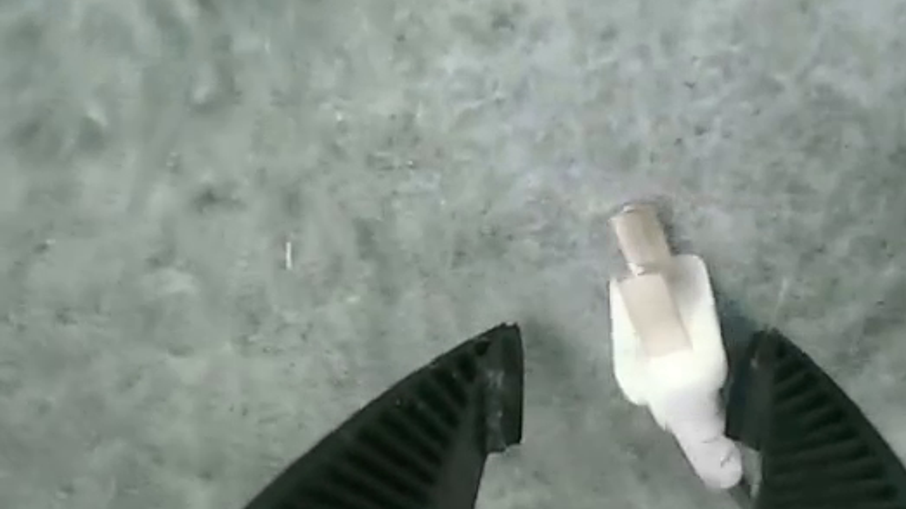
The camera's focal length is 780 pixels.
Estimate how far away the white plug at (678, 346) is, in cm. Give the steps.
True size ≈ 1.7 cm
Opposite edges: (613, 356), (721, 340)
Apparent size = √((721 − 613)² + (356 − 340)²) = 109 px
Distance from the camera = focal length × true size / apparent size = 780 × 1.7 / 109 = 12.2 cm
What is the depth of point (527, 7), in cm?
10.5
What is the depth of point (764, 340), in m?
0.123
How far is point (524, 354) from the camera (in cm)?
13.0
